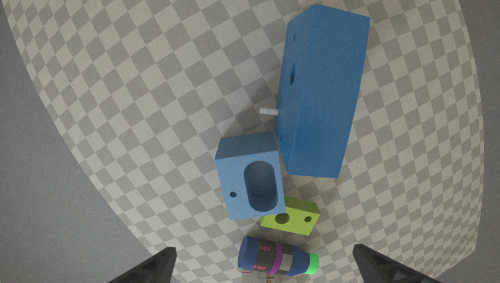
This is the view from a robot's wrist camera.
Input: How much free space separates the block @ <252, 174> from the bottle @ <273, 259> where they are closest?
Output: 58 millimeters
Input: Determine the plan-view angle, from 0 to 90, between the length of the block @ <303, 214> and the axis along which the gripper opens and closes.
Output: 17 degrees
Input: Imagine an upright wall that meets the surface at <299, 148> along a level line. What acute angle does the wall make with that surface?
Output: 90 degrees
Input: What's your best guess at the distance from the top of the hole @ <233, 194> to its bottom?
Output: 6 millimeters
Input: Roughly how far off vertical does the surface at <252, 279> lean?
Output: 0 degrees
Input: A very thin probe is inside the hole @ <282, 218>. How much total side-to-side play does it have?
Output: 17 millimeters
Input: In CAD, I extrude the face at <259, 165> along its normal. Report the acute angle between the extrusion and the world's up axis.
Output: 0 degrees
